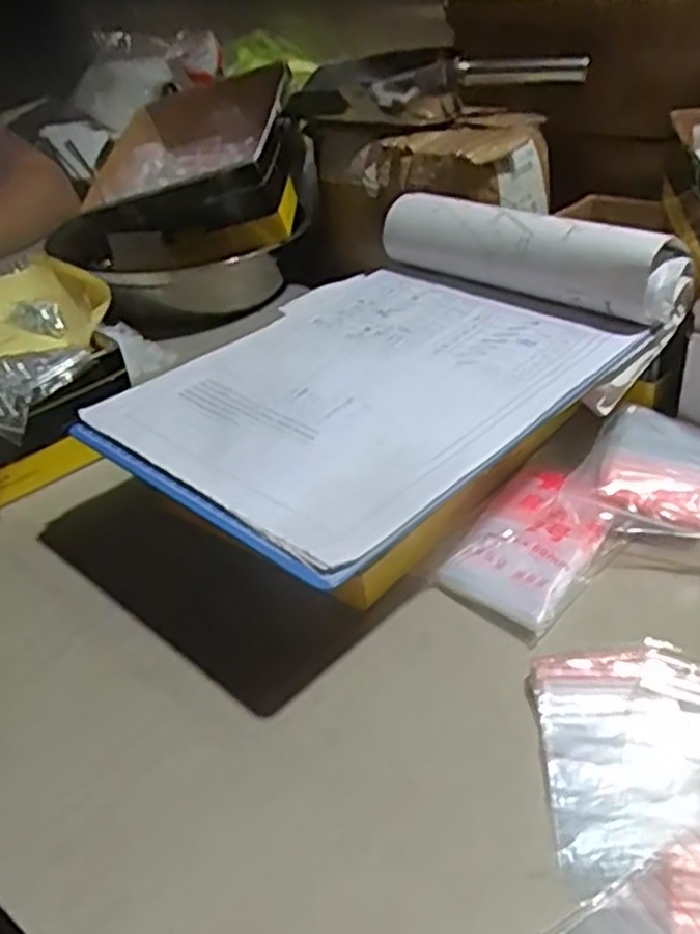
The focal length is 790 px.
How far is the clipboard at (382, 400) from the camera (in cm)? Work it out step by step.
Opposite edges: (267, 557), (653, 231)
True size ≈ 29.1 cm
Size in the image = √((653 − 267)² + (557 − 231)²) = 505 px
Depth = focal length × true size / size in the image = 790 × 29.1 / 505 = 45.5 cm
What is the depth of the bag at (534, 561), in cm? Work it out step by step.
Opposite edges: (565, 468), (460, 598)
True size ≈ 9.4 cm
Size in the image = √((565 − 460)² + (598 − 468)²) = 167 px
Depth = focal length × true size / size in the image = 790 × 9.4 / 167 = 44.5 cm
